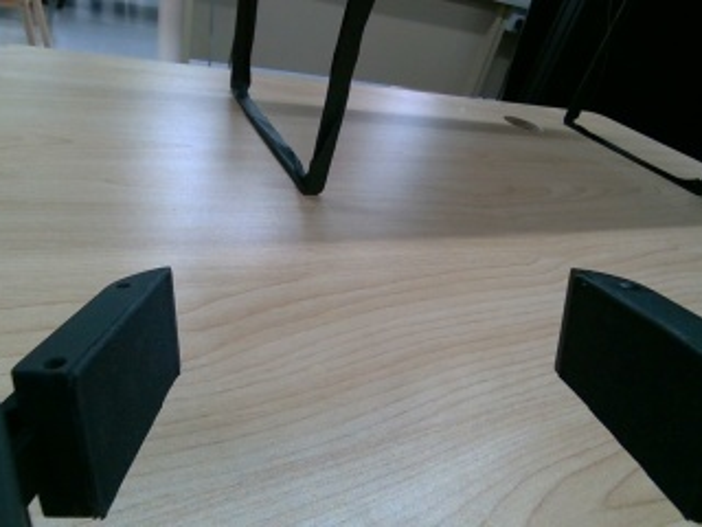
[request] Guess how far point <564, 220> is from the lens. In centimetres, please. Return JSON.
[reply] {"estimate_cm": 40.3}
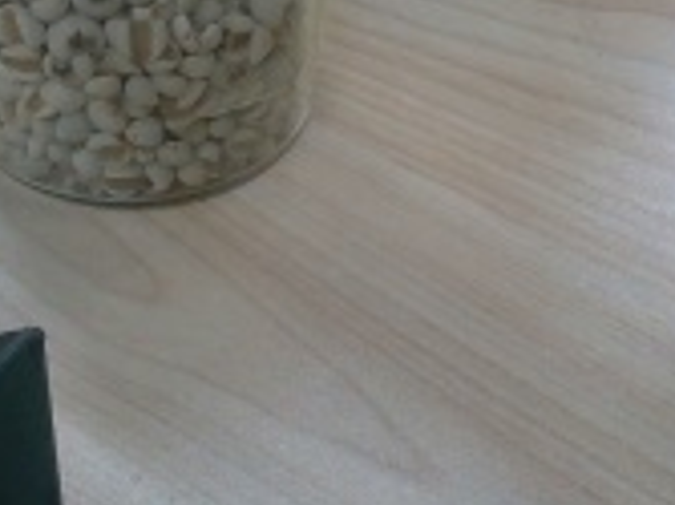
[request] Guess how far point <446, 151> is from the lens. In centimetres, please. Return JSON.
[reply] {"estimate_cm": 16.6}
